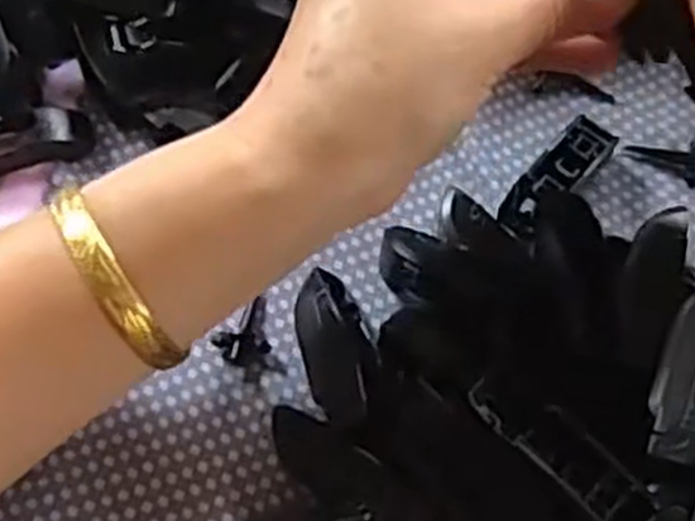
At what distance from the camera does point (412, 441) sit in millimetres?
288

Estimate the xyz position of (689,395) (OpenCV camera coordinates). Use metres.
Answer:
(0.090, 0.035, 0.263)

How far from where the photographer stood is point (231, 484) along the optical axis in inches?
11.88

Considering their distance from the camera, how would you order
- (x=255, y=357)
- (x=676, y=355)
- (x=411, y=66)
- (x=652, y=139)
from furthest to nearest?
(x=652, y=139) > (x=255, y=357) > (x=676, y=355) > (x=411, y=66)

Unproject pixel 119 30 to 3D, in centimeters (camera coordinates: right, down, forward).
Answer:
(-7.4, -7.5, 33.2)

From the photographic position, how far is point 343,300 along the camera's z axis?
31.9 centimetres

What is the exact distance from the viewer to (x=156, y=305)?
0.811ft

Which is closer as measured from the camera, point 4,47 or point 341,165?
point 341,165

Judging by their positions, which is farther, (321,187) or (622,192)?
(622,192)

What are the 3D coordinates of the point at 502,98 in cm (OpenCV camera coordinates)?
(5.5, -5.8, 35.8)

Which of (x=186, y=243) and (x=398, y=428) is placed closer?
(x=186, y=243)

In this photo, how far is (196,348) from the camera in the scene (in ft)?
1.03

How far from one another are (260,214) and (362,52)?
1.76 inches

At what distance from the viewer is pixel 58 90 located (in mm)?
359

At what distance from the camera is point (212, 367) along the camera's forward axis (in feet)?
1.03

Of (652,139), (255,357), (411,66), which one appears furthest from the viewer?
(652,139)

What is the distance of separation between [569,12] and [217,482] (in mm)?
167

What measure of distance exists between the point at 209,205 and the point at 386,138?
0.04 meters

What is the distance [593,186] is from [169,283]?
0.532 feet

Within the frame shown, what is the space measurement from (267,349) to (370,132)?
0.10 metres

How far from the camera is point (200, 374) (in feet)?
1.03

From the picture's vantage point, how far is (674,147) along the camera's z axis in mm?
346

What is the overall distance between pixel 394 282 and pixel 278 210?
0.09 meters
